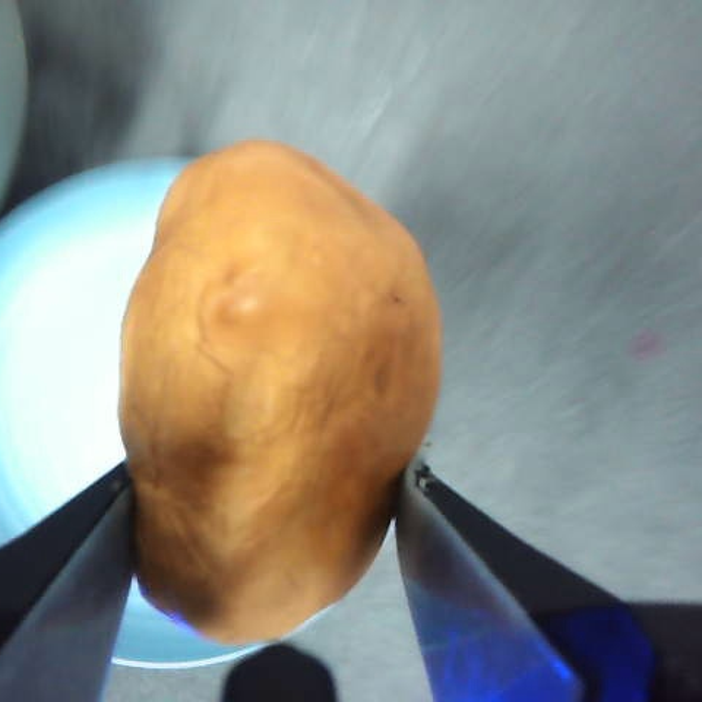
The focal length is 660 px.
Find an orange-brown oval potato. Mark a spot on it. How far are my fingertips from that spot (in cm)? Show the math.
Where the fingertips would meet: pixel (268, 476), depth ≈ 13.4 cm
Orange-brown oval potato: pixel (281, 329), depth ≈ 9.5 cm
Ahead = object depth - fingertip depth = 9.5 - 13.4 = -3.9 cm
Right of the fingertips ≈ 0.2 cm
Down from the fingertips ≈ -2.9 cm
Total distance = √(ahead² + right² + down²) = √((-3.9)² + 0.2² + (-2.9)²) = 4.9 cm
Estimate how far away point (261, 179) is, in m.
0.105
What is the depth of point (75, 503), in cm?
10.7
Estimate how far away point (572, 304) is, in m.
0.286
